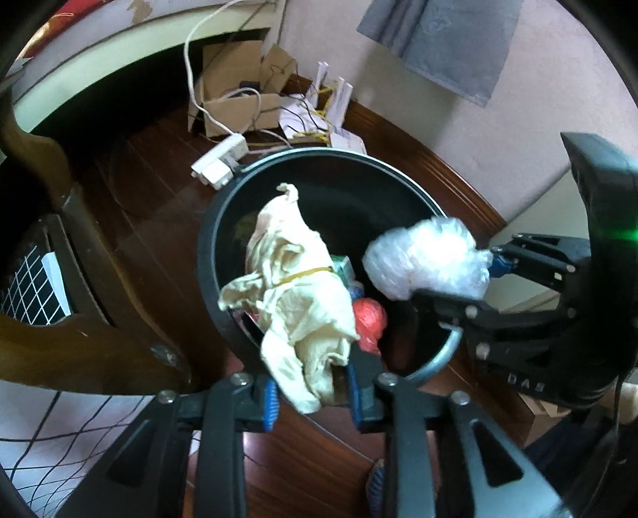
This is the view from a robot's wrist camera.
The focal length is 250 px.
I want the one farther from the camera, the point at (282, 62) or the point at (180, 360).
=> the point at (282, 62)
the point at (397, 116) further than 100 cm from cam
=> no
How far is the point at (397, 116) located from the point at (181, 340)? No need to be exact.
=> ~77 cm
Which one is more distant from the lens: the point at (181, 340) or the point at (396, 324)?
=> the point at (181, 340)
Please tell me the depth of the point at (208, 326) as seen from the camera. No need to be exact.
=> ~38 cm
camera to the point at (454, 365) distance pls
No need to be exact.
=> ~43 cm
